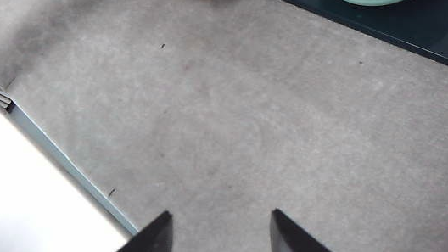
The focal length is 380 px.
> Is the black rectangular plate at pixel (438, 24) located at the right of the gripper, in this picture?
Yes
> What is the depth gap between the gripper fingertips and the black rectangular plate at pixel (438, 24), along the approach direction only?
20.2 centimeters forward.
